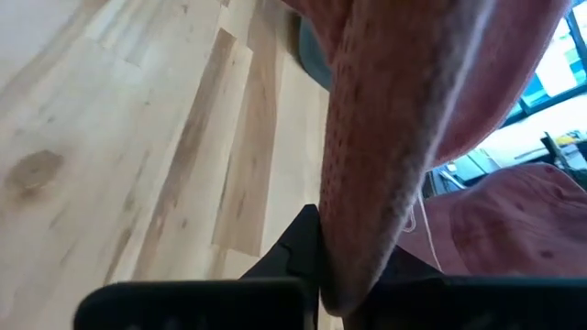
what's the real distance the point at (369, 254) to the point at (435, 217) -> 33.2 centimeters.
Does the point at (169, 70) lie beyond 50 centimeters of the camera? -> No.
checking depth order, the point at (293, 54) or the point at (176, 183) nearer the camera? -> The point at (176, 183).
